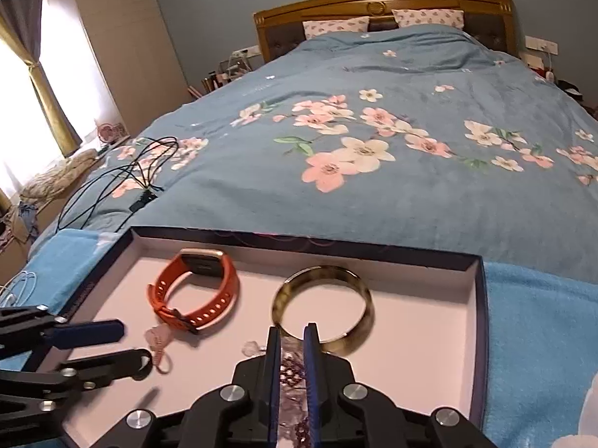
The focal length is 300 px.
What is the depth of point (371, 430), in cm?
6.4
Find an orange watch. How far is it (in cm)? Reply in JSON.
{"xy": [201, 261], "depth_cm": 21.9}
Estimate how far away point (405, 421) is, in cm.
7.1
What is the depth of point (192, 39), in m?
2.030
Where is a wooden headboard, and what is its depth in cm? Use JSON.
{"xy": [285, 23], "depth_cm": 162.5}
